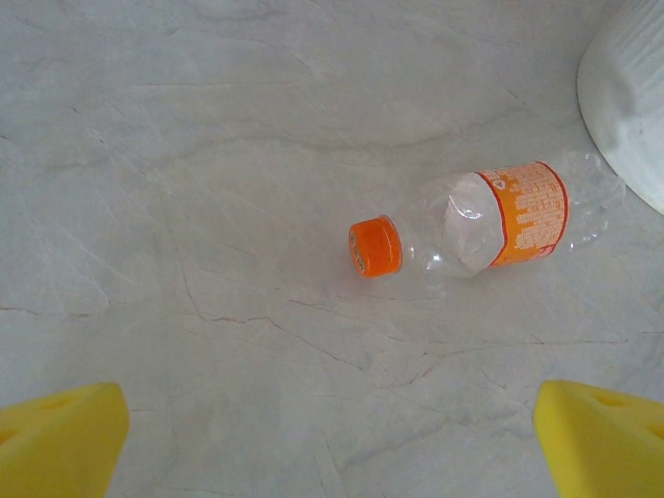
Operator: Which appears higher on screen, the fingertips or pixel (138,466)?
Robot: The fingertips are higher in the picture.
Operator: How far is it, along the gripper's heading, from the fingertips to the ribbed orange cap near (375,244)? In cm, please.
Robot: 12.0 centimetres.
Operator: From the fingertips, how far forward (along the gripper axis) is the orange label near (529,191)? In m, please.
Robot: Around 0.136 metres to go.
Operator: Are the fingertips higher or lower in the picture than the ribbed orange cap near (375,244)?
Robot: In the picture, the fingertips appear lower than the ribbed orange cap near (375,244).
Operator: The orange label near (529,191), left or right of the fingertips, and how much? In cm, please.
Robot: Probably 10.6 centimetres to the right.
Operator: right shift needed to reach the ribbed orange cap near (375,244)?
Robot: Yep
